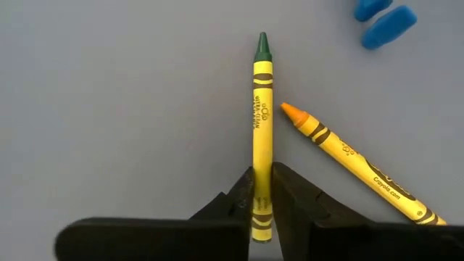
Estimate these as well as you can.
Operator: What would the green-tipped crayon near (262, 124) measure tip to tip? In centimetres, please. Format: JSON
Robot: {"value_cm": 8.9}
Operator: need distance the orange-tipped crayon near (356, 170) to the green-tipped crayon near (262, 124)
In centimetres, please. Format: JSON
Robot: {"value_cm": 4.5}
